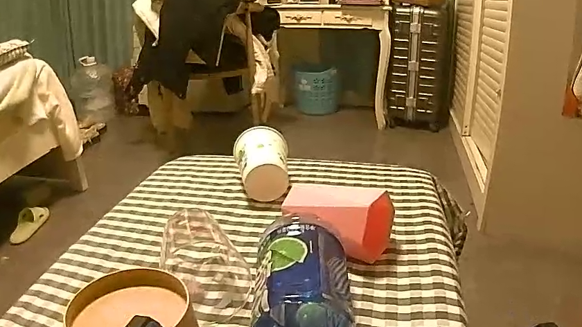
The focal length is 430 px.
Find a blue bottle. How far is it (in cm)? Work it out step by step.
Location: (302, 325)
Endpoints: (260, 289), (349, 299)
Size in pixels = sqrt((349 - 260)^2 + (299 - 289)^2) = 90 px
Physical size ≈ 5.7 cm
Depth = focal length * physical size / size in pixels = 430 * 5.7 / 90 = 27.2 cm
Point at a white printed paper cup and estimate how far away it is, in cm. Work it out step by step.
Location: (260, 150)
Endpoints: (239, 171), (287, 156)
Size in pixels = sqrt((287 - 239)^2 + (171 - 156)^2) = 50 px
Physical size ≈ 5.8 cm
Depth = focal length * physical size / size in pixels = 430 * 5.8 / 50 = 49.9 cm
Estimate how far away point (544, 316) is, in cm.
102.8
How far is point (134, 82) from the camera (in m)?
1.876
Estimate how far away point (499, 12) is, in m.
1.439
